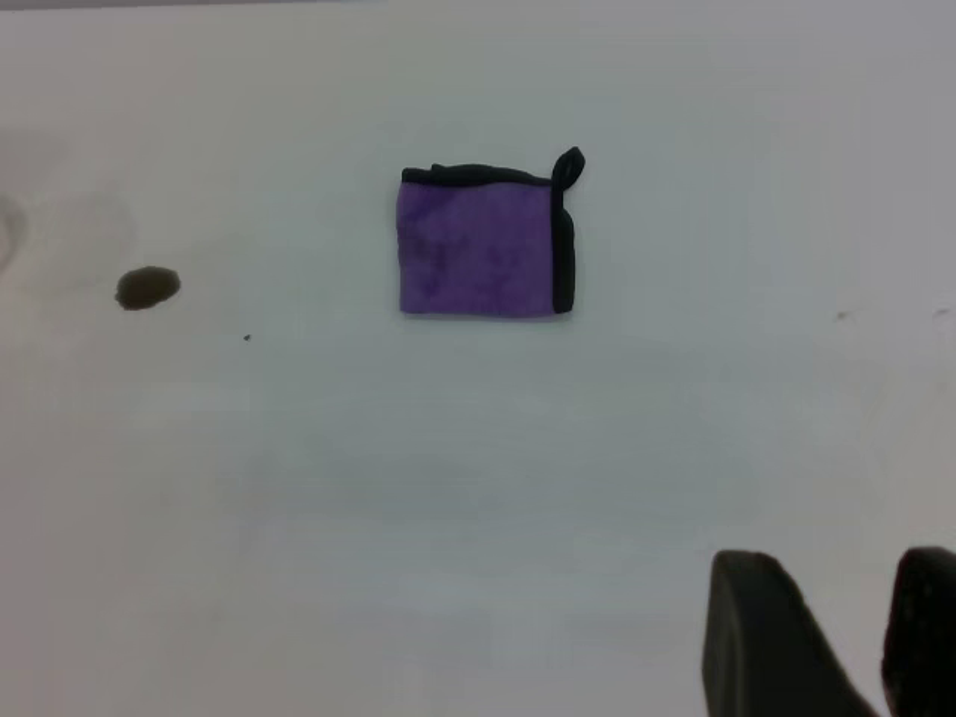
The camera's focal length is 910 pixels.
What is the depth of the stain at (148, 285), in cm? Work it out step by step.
Physical size ~ 4.2 cm
Edge pixels: (115, 296), (178, 277)
Apparent size = sqrt((178 - 115)**2 + (296 - 277)**2) = 66 px
Depth = focal length * physical size / apparent size = 910 * 4.2 / 66 = 57.9 cm
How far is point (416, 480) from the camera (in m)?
0.523
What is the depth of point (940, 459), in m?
0.510
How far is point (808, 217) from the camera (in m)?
0.604
